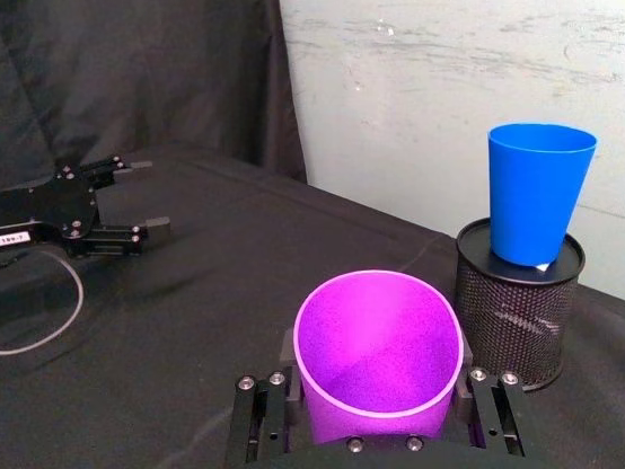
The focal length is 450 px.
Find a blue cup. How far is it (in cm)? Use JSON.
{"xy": [538, 159], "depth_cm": 25.2}
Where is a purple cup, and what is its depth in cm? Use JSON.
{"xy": [378, 336], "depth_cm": 16.5}
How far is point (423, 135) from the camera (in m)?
0.824
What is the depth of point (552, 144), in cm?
29.9
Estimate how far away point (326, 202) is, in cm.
60.1
